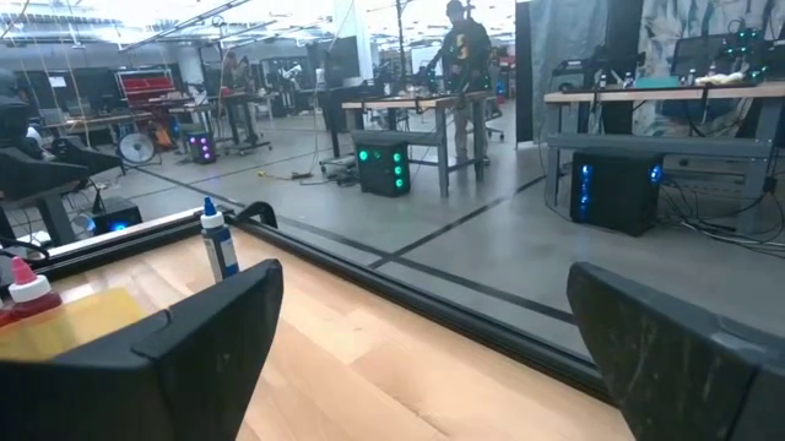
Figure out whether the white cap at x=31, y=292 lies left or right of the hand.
left
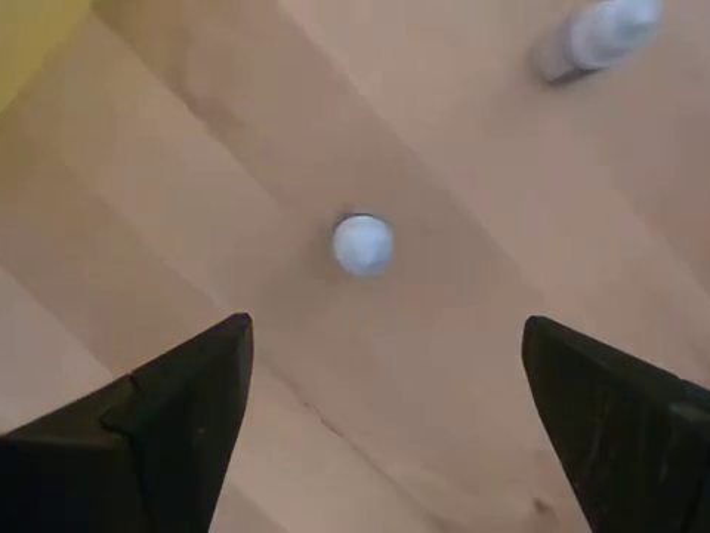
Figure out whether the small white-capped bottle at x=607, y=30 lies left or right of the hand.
right
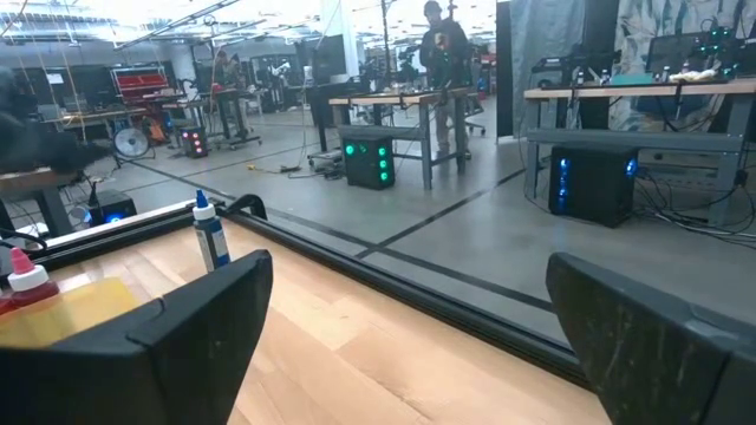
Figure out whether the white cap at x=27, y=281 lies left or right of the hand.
left
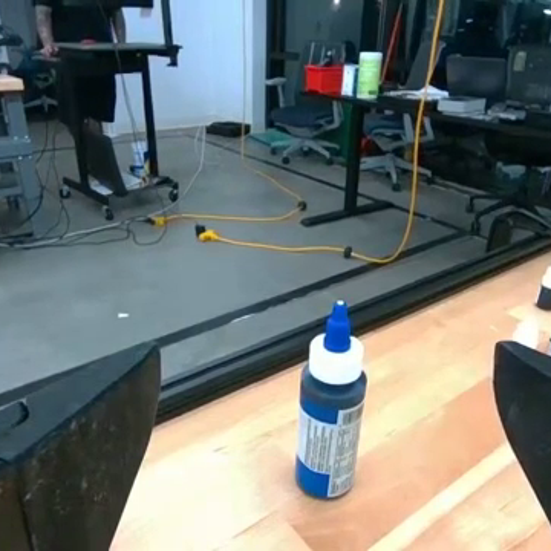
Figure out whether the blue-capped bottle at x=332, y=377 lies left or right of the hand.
right
